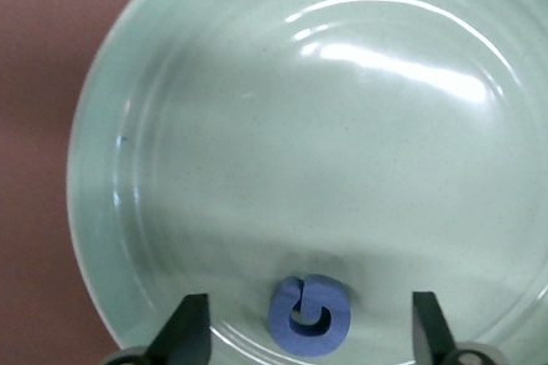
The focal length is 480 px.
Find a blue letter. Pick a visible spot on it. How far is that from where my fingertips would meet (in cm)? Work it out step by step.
Where the fingertips would meet: pixel (310, 312), depth ≈ 16.4 cm
Blue letter: pixel (309, 311), depth ≈ 17.8 cm
Ahead = object depth − fingertip depth = 17.8 − 16.4 = 1.4 cm
Right of the fingertips ≈ -0.1 cm
Down from the fingertips ≈ 0.5 cm
Straight-line distance = √(ahead² + right² + down²) = √(1.4² + (-0.1)² + 0.5²) = 1.5 cm
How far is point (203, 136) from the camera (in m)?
0.169
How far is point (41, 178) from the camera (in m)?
0.171
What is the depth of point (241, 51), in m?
0.165
